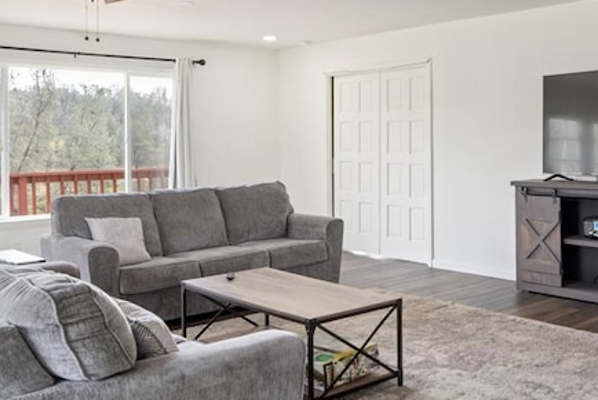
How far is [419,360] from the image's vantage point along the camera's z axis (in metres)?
3.85

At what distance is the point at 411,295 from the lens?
18.2ft

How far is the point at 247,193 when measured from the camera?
592 cm

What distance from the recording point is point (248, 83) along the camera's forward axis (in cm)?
852

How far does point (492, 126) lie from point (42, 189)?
4510 millimetres

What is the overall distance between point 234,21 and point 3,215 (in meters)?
2.94

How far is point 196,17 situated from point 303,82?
2.27 meters

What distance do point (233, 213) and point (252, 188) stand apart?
1.19ft

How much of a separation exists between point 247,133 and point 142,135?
4.37ft

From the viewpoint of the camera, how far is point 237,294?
367 centimetres

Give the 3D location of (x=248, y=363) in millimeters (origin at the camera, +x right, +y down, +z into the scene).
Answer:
(-152, 498, 2109)

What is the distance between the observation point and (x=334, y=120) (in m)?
8.11

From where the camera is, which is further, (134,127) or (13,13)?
(134,127)

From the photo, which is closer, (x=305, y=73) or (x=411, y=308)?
(x=411, y=308)

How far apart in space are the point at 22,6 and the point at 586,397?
5214 millimetres

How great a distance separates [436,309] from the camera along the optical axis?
5.03m

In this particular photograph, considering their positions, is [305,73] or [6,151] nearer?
[6,151]

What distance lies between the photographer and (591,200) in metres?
5.43

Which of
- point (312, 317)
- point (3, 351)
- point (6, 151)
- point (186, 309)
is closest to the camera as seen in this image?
point (3, 351)

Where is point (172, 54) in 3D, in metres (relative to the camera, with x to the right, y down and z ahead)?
(-1.42, -1.65, 7.90)

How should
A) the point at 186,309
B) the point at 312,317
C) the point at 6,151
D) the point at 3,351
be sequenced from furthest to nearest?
1. the point at 6,151
2. the point at 186,309
3. the point at 312,317
4. the point at 3,351

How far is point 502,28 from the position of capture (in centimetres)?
608

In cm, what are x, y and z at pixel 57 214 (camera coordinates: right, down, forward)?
(-171, 10, 500)
